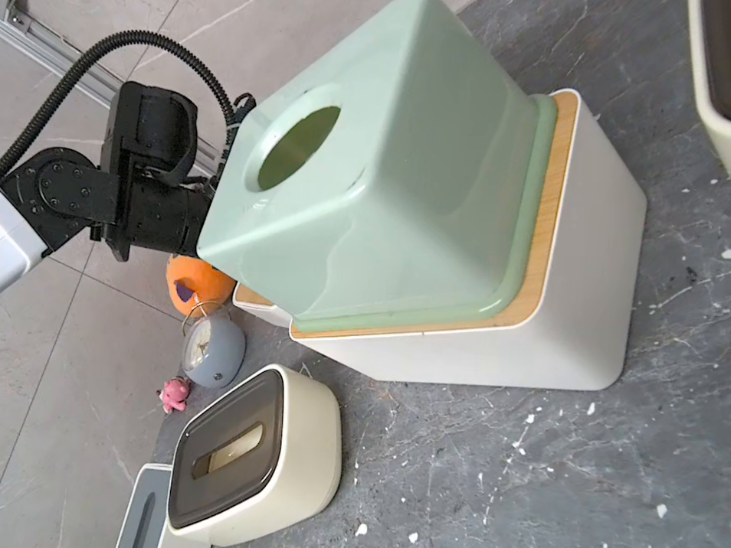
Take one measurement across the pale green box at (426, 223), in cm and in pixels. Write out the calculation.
Actual size: about 18.1 cm
Endpoints: (278, 90), (511, 299)
Size in the image = sqrt((511 - 278)^2 + (299 - 90)^2) = 313 px
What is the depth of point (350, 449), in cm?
44.6
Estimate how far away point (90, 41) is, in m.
0.796
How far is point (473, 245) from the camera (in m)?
0.247
